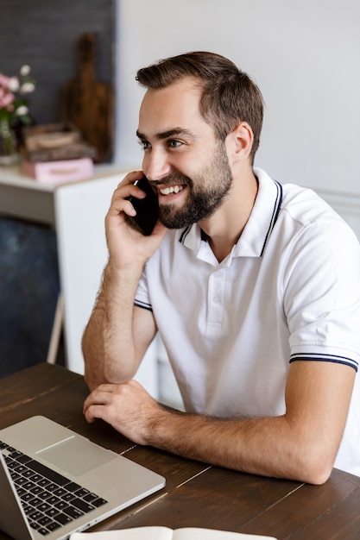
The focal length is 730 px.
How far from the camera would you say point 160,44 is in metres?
2.68

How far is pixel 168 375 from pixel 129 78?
1.18m

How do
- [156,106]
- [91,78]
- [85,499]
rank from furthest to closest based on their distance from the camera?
[91,78], [156,106], [85,499]

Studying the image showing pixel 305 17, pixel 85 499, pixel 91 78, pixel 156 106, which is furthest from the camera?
pixel 91 78

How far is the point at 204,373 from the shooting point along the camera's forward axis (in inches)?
62.8

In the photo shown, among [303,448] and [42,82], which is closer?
[303,448]

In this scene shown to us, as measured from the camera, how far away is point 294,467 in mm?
1142

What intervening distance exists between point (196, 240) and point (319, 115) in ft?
3.04

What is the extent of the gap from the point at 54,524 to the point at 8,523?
0.21 feet

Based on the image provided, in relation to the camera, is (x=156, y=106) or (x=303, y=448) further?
(x=156, y=106)

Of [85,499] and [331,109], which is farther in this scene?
[331,109]

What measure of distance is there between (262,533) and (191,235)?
0.74 m

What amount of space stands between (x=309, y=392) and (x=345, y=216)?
4.01 ft

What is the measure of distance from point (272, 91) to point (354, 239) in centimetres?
112

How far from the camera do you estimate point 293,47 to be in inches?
91.0

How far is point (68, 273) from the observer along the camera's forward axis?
8.73 feet

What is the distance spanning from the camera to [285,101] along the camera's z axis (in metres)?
2.37

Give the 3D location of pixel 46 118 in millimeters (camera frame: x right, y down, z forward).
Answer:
(-577, -654, 3158)

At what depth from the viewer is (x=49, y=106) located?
3.13 metres

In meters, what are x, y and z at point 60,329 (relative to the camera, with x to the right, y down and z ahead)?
(-0.48, 0.24, 2.95)

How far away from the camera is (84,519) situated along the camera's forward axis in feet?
3.37

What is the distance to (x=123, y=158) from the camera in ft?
9.72

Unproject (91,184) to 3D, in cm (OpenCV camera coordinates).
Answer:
(-32, -31, 263)
